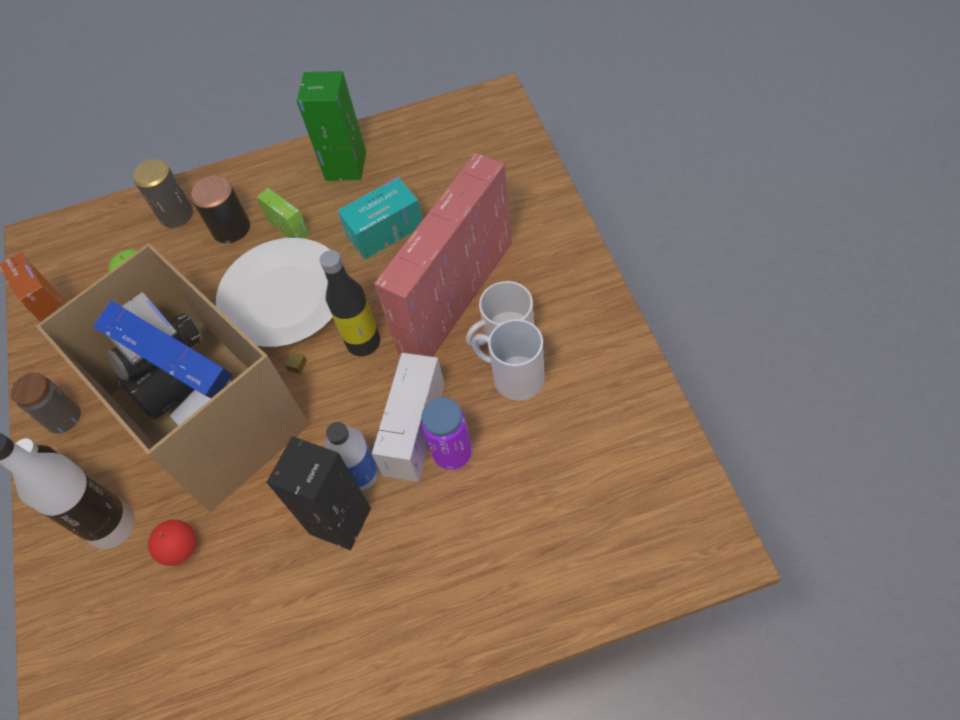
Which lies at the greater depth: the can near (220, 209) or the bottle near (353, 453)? The can.
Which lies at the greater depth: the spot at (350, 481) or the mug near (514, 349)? The mug near (514, 349).
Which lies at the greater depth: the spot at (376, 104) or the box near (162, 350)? The spot at (376, 104).
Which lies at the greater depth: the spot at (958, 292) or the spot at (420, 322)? The spot at (958, 292).
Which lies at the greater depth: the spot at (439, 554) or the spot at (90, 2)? The spot at (90, 2).
